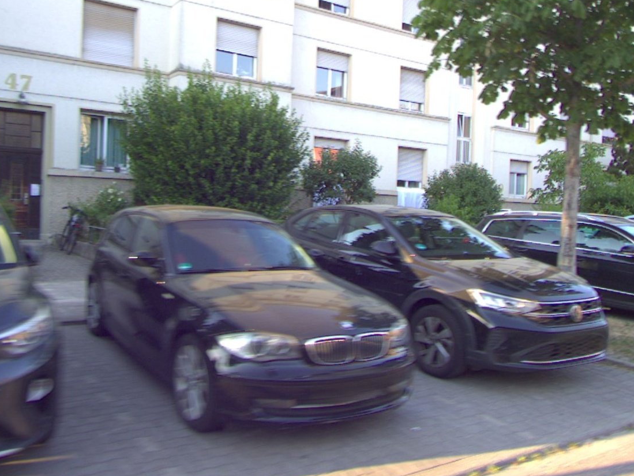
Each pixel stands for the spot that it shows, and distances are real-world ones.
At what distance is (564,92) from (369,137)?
14.3 m

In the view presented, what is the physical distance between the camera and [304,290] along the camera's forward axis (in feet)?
13.4

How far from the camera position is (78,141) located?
1561 centimetres

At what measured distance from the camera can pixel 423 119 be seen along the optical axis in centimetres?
2369

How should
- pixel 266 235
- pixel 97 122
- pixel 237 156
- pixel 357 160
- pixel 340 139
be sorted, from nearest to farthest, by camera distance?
pixel 266 235 → pixel 237 156 → pixel 97 122 → pixel 357 160 → pixel 340 139

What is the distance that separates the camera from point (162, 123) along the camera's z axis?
12.9 m

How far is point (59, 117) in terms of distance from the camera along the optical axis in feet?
48.5

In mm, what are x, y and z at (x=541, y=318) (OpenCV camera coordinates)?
(1892, 656, 5223)

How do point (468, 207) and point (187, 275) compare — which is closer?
point (187, 275)

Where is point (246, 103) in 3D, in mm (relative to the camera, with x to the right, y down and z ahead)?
(-1655, -3012, 13003)

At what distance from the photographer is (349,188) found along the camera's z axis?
752 inches

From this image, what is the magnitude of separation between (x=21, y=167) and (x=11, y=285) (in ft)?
43.6

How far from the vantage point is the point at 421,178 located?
2388cm

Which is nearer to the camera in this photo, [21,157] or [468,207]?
[21,157]

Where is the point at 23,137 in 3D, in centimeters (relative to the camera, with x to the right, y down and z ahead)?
(-947, -310, 1716)

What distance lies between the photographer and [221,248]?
5.58 meters

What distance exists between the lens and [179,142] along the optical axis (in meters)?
12.5

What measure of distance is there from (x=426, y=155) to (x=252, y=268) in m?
20.2

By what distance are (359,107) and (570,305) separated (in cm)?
1706

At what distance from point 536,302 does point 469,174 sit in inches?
653

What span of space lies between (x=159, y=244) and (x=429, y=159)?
67.3ft

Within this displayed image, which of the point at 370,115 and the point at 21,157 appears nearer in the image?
the point at 21,157

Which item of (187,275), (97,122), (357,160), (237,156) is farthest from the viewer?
(357,160)
